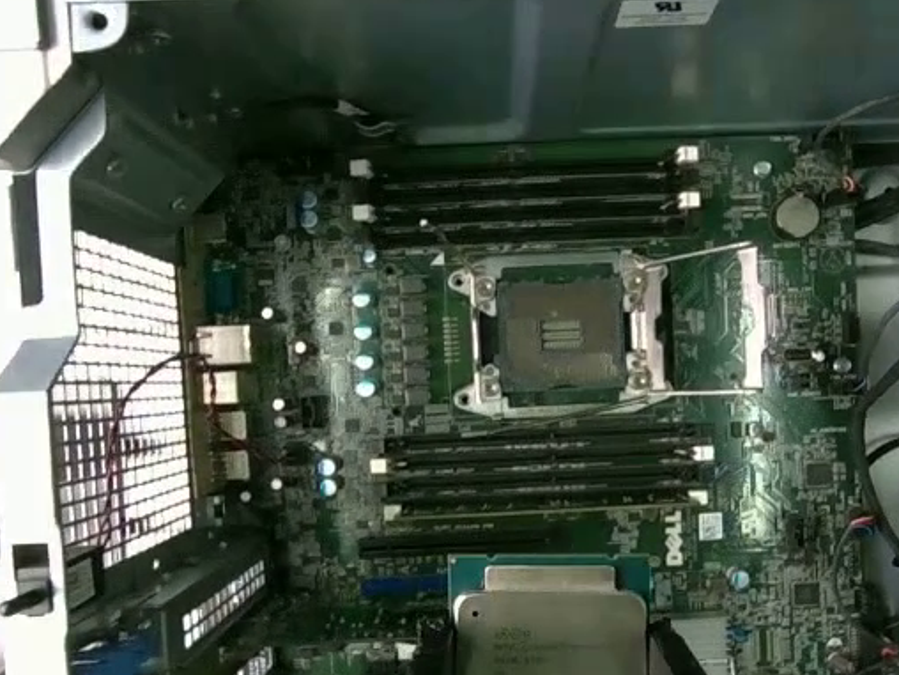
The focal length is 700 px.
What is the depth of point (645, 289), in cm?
32.4
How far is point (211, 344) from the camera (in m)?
0.301
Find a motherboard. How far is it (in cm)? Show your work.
Pixel: (563, 351)
Edge pixels: (213, 445), (844, 434)
Span in the image = √((844 − 213)² + (445 − 434)²) = 631 px
Physical span ≈ 29.6 cm
Depth = focal length × physical span / span in the image = 700 × 29.6 / 631 = 32.8 cm
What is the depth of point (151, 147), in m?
0.222
